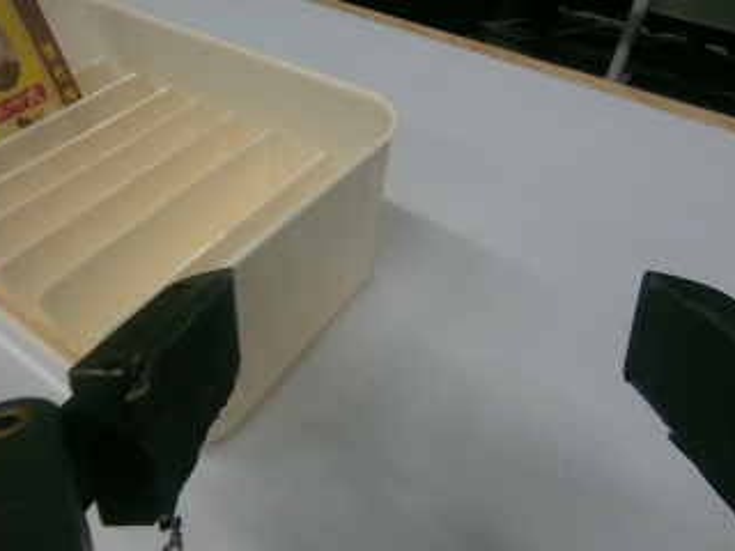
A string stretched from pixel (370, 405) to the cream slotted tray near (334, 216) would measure 85 millimeters.
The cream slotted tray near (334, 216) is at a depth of 180 millimeters.
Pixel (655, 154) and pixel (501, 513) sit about 267 millimeters from each other.
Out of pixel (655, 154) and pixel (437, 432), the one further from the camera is pixel (655, 154).
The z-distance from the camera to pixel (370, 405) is 215 millimeters.
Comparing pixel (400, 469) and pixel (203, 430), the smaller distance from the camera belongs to pixel (203, 430).
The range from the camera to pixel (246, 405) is 203 millimeters.
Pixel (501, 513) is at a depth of 186 millimeters.
